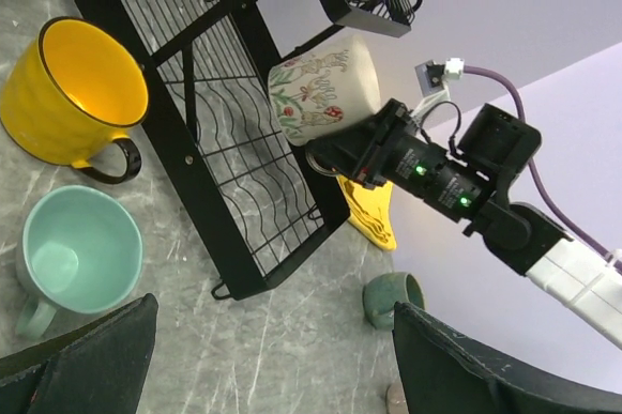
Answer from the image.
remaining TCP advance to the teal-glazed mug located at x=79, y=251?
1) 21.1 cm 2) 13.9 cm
2) 13.9 cm
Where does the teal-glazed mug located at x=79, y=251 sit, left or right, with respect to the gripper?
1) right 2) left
2) left
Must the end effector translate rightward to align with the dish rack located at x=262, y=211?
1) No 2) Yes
1) No
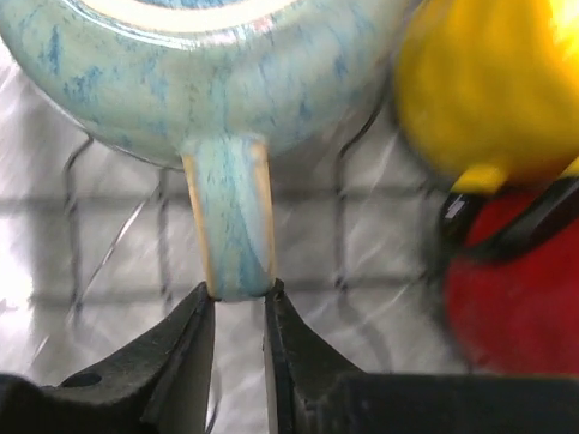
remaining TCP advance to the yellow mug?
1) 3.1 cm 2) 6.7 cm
1) 3.1 cm
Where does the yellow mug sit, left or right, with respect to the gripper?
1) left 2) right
2) right
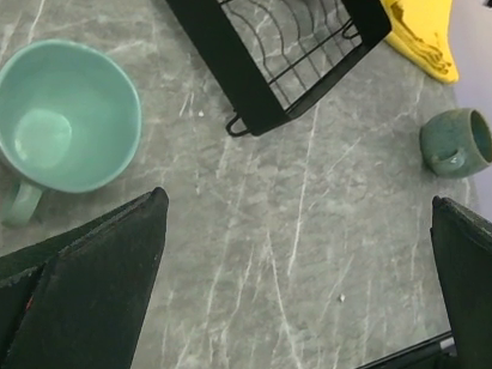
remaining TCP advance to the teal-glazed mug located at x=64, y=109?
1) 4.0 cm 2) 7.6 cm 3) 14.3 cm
3) 14.3 cm
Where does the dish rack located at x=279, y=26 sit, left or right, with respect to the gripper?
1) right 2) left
2) left
